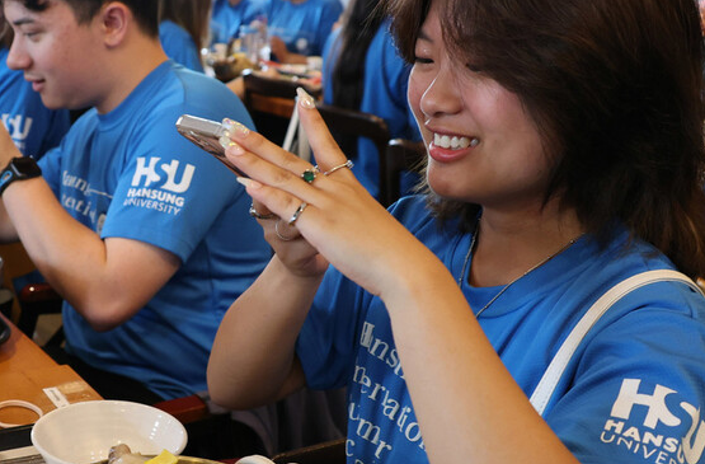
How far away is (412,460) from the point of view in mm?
1168

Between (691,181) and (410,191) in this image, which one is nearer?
(691,181)

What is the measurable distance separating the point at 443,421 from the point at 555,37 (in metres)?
0.45

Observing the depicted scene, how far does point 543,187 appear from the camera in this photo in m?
1.14

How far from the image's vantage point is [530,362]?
111 centimetres

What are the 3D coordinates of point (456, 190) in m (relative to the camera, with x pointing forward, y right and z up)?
(1.10, 0.12, 0.05)

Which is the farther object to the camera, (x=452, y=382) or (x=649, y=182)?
(x=649, y=182)

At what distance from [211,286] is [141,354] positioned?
204 millimetres

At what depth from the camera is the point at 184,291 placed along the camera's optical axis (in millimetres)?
1857

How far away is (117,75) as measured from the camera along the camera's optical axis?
1.95 meters

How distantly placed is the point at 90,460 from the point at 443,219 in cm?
60

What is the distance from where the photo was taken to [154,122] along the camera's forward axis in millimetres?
1844

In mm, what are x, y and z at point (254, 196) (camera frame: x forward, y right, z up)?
(972, -106, 38)

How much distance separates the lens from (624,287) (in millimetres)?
1038

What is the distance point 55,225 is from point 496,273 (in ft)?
3.00

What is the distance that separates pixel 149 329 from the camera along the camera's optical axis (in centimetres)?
186

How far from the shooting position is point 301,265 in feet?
4.02

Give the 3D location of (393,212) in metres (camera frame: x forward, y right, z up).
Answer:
(1.43, 0.06, 0.03)

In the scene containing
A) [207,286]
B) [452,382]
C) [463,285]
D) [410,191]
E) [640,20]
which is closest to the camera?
[452,382]

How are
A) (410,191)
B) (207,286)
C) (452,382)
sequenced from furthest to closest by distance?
(207,286)
(410,191)
(452,382)

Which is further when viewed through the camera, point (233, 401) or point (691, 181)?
point (233, 401)

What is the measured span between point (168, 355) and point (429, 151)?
3.08 feet

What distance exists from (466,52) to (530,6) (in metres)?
0.09
